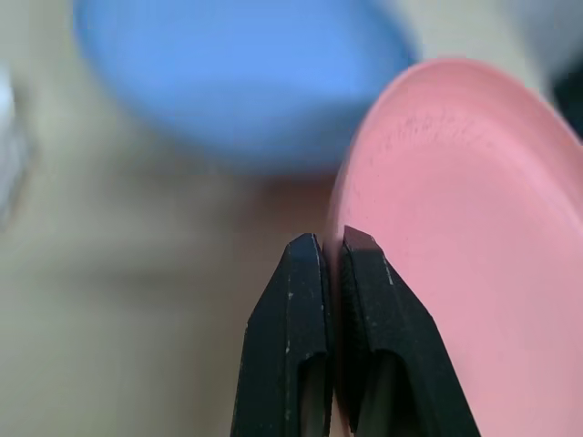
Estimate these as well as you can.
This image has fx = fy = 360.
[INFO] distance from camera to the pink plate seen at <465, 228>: 154 millimeters
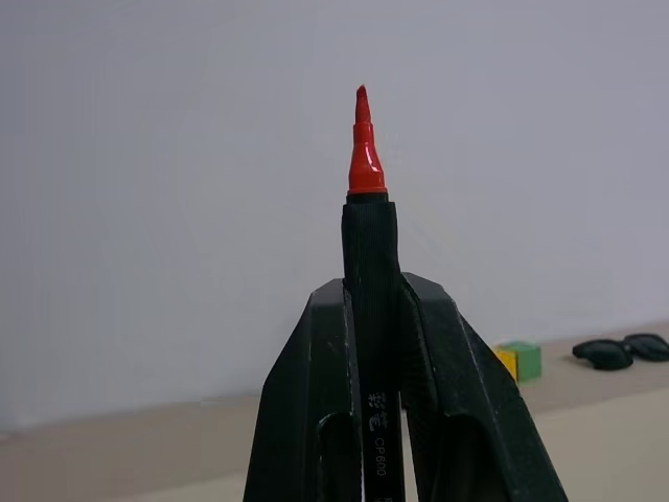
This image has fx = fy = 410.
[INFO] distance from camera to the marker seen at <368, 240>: 91 millimeters
